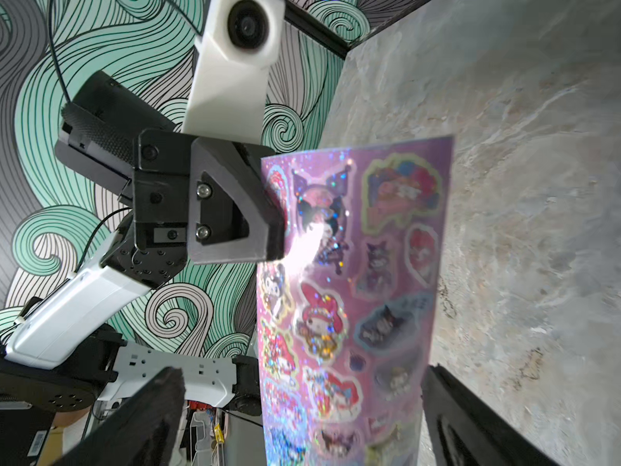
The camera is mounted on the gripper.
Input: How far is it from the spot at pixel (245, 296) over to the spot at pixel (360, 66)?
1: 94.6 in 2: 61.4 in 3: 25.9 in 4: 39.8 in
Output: 3: 25.9 in
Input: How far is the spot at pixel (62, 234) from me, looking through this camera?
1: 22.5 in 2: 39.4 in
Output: 1: 22.5 in
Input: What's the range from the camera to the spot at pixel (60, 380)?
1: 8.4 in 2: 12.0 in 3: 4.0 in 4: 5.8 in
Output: 2: 12.0 in
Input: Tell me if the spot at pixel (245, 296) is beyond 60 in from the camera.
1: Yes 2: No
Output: 2: No
